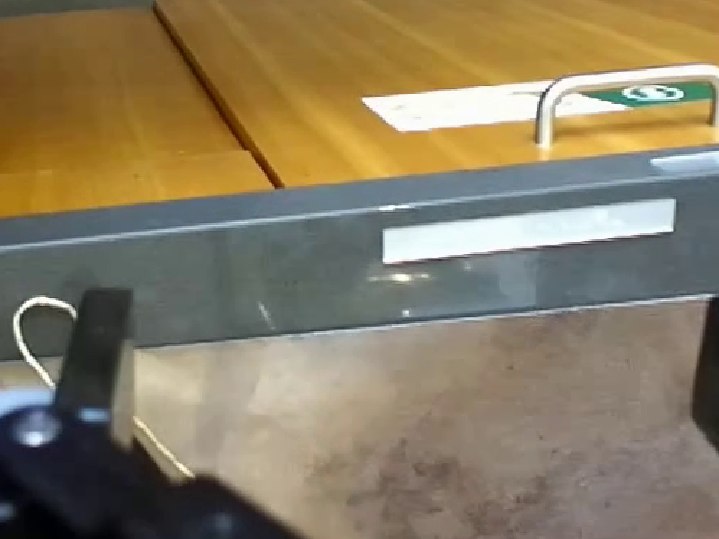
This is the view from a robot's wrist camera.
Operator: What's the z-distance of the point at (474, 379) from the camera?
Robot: Roughly 46.5 cm
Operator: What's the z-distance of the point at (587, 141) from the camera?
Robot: Roughly 54.7 cm
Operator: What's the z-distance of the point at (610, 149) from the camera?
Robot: Roughly 53.8 cm
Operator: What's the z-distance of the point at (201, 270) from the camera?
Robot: Roughly 41.5 cm
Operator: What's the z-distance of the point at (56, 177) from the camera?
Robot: Roughly 54.2 cm
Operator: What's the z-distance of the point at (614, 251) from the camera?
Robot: Roughly 46.2 cm
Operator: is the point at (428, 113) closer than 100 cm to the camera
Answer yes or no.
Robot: Yes
